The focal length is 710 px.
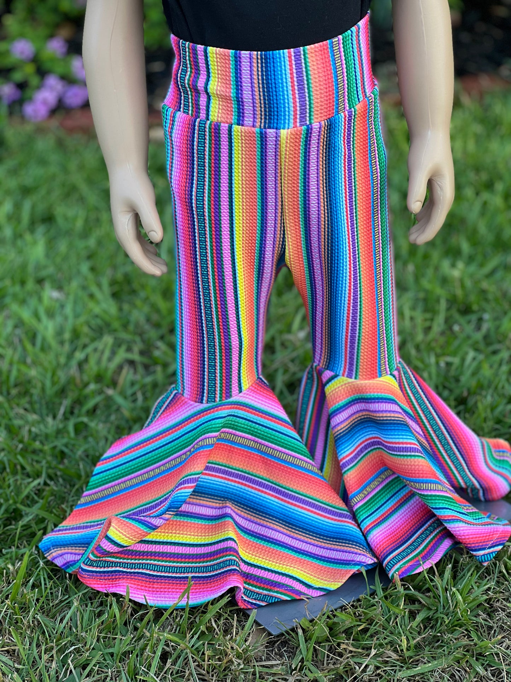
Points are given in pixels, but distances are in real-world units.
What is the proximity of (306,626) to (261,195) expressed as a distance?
2.88 ft

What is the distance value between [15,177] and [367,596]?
105 inches

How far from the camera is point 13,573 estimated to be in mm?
1615

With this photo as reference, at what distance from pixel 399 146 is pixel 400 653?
2569 mm

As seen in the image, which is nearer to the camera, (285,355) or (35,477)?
(35,477)

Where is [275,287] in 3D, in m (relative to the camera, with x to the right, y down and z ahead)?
(0.07, -0.20, 2.66)

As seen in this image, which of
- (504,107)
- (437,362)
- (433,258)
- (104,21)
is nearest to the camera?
(104,21)

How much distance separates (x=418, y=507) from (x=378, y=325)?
1.44 feet

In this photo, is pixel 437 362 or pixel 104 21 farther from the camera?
pixel 437 362

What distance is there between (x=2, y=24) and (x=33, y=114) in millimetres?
1036

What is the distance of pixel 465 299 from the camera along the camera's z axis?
101 inches

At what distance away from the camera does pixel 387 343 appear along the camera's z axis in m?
1.57

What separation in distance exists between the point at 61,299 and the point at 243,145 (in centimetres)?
153

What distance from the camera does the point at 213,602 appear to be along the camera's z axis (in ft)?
5.09

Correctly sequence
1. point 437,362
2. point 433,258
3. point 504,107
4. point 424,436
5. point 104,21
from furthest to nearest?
point 504,107 > point 433,258 > point 437,362 > point 424,436 > point 104,21

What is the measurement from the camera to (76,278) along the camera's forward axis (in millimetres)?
2770

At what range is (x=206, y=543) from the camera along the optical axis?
1.58 meters

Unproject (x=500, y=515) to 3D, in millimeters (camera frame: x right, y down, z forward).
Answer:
(596, 425, 1728)

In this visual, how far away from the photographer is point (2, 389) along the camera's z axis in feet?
7.34

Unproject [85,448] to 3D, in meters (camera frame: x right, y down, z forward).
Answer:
(-0.47, 0.30, 1.98)

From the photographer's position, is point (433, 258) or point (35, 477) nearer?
point (35, 477)

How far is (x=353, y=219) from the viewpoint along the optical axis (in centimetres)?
144

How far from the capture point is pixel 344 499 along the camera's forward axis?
5.56ft
